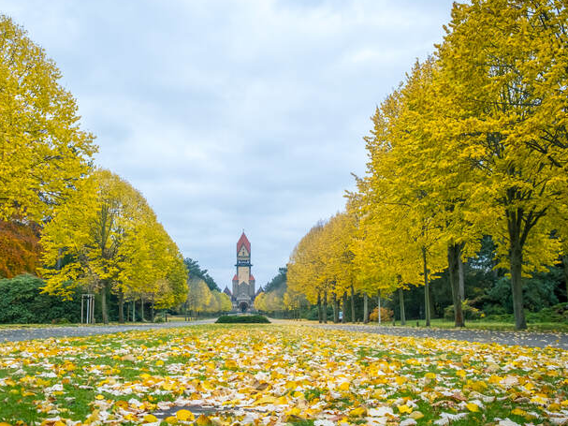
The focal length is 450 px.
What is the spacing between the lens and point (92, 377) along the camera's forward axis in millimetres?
5029

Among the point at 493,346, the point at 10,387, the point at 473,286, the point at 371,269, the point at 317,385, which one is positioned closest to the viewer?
the point at 10,387

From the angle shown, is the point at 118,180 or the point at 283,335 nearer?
the point at 283,335

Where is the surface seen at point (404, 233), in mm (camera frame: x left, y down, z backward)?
(-5057, 829, -20362)

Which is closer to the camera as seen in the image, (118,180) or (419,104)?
(419,104)

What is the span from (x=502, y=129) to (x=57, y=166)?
14.0 metres

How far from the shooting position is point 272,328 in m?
22.9

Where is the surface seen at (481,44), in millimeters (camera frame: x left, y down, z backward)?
(-6146, -5366, -14948)

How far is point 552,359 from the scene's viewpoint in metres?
6.94

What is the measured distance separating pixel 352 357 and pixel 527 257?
14390mm

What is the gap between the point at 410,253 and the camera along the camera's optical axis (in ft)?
74.5

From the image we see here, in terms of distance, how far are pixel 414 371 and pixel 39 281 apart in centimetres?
2812

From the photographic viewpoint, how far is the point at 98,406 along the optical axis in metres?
3.64

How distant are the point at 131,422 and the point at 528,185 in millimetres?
13728

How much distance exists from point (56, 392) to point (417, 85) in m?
19.9

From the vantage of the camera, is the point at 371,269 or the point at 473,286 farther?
the point at 473,286

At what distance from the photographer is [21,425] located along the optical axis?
117 inches

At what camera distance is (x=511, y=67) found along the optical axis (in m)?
15.3

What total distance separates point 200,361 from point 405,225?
14517 mm

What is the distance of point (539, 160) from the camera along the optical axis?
14606 mm

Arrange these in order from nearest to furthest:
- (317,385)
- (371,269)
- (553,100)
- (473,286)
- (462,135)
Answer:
(317,385), (553,100), (462,135), (371,269), (473,286)

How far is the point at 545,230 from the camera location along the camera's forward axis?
1869cm

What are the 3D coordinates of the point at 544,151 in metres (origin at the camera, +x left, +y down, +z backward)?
(-7.52, -1.86, -14.31)
